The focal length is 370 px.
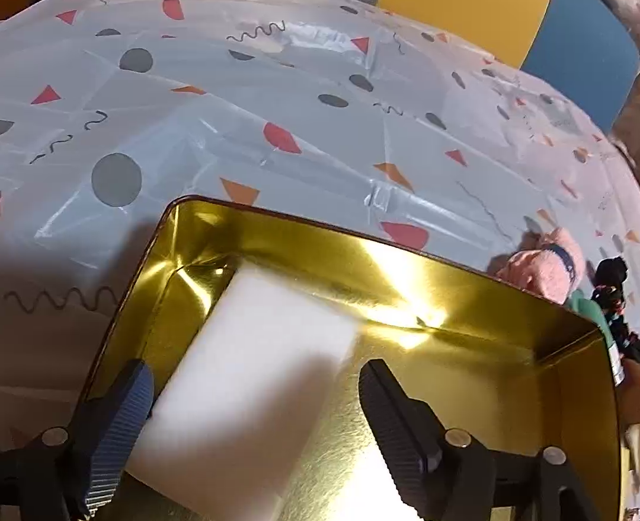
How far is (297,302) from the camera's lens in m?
0.155

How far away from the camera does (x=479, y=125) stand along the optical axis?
1.476 feet

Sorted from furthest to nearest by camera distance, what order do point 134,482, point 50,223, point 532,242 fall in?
point 532,242, point 50,223, point 134,482

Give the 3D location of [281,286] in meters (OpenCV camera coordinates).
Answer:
(-0.017, 0.011, 0.158)

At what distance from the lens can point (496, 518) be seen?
0.501ft

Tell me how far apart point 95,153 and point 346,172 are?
16.5cm

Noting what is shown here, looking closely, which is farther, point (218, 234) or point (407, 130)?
point (407, 130)

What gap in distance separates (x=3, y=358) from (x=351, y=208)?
0.216 m

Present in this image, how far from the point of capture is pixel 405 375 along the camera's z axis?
182mm

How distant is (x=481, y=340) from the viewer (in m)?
0.211

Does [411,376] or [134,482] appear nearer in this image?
[134,482]

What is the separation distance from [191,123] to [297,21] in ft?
0.814

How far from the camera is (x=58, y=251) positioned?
0.149 meters

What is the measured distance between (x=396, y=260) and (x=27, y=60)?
0.355 m

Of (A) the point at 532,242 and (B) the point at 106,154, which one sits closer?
(B) the point at 106,154

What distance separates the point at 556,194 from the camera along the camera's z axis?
1.451ft

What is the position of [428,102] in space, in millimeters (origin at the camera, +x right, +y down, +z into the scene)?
(146, -200, 425)

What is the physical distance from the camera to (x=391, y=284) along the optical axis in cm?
18.0

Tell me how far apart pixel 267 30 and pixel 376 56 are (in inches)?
5.42

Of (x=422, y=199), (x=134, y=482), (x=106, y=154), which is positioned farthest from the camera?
(x=422, y=199)

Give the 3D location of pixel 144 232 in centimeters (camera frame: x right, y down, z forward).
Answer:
(-9.3, -1.5, 17.8)

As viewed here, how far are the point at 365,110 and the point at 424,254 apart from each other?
200 millimetres

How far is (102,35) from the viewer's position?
0.260m
